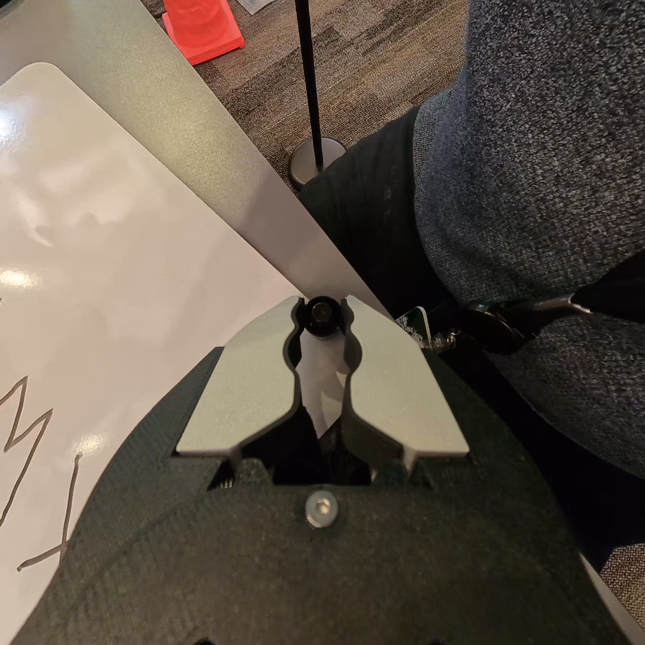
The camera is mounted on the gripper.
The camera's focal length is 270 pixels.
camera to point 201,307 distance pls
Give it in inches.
6.0 in
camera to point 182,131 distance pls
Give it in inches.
6.8 in
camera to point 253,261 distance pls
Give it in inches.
6.1 in
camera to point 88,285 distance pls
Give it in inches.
6.3 in
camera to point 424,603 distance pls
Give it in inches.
1.5 in
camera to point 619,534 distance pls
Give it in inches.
7.8 in
